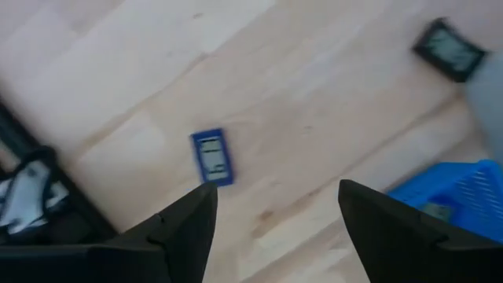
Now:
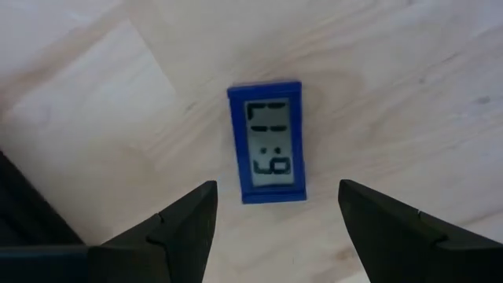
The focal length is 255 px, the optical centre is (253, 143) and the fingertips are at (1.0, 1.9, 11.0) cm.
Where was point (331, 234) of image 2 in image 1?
[253, 204]
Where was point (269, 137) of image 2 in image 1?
[212, 155]
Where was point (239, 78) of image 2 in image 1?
[194, 130]
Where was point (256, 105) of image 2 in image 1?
[203, 141]
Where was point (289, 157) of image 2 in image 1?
[224, 163]
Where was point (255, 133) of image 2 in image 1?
[205, 153]
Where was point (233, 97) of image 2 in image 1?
[191, 138]
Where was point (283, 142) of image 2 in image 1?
[219, 157]
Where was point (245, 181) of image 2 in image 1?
[204, 178]
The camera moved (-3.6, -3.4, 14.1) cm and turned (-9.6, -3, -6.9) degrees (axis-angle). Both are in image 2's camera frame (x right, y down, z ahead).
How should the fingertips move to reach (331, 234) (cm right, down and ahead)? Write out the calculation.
In image 1: (253, 204)
Lens distortion: small
Without the rotation = (253, 204) rotated by (9.6, 3, 6.9) degrees = (262, 161)
Shift in y = 161 − 234 = -73 px
Pixels from centre = 161 − 143 = 18 px
Depth = (focal length × move down − pixels from centre × move ahead) ÷ shift = (255 × (-3.4) − 18 × 14.1) ÷ (-73) = (-867 − 253.8) ÷ (-73) = -1120.8 ÷ (-73) = 15.4 cm
Right of the camera = (x − centre x) × depth ÷ focal length = (331 − 253) × 15.4 ÷ 255 = 4.7 cm
Down from the camera = (y − centre y) × depth ÷ focal length = (234 − 143) × 15.4 ÷ 255 = 5.5 cm
Offset = (right, down, depth) − fingertips = (4.7, 5.5, 15.4) − (1.0, 1.9, 11.0) = (3.7, 3.6, 4.4) cm
Is that point where the fingertips would close? no
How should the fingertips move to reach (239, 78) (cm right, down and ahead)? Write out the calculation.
In image 1: (194, 130)
Lens distortion: small
Without the rotation = (194, 130) rotated by (9.6, 3, 6.9) degrees = (211, 80)
Shift in x = 211 − 239 = -28 px
Pixels from centre = 211 − 253 = -42 px
Depth = (focal length × move right − pixels from centre × move ahead) ÷ shift = (255 × (-3.6) − (-42) × 14.1) ÷ (-28) = (-918 − (-592.2)) ÷ (-28) = -325.8 ÷ (-28) = 11.6 cm
Right of the camera = (x − centre x) × depth ÷ focal length = (239 − 253) × 11.6 ÷ 255 = -0.6 cm
Down from the camera = (y − centre y) × depth ÷ focal length = (78 − 143) × 11.6 ÷ 255 = -3.0 cm
Offset = (right, down, depth) − fingertips = (-0.6, -3.0, 11.6) − (1.0, 1.9, 11.0) = (-1.6, -4.9, 0.6) cm
Is that point where the fingertips would close? no
